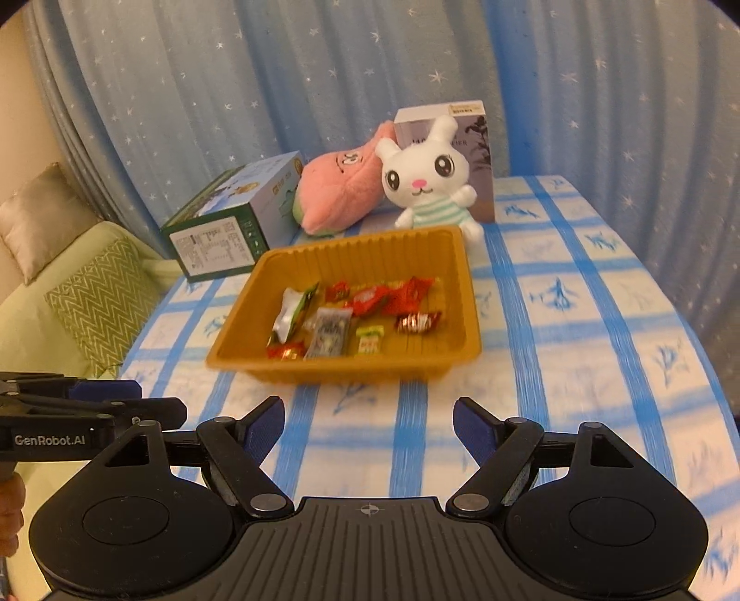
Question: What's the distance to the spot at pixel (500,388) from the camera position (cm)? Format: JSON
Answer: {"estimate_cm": 31.6}

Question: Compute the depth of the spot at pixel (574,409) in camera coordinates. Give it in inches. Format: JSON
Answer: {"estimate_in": 10.9}

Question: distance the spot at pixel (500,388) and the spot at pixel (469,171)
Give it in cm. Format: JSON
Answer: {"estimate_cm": 32.1}

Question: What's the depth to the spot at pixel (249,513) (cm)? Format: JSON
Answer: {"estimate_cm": 5.3}

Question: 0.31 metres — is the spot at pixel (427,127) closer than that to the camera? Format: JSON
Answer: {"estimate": false}

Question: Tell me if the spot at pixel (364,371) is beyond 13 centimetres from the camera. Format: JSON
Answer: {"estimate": true}

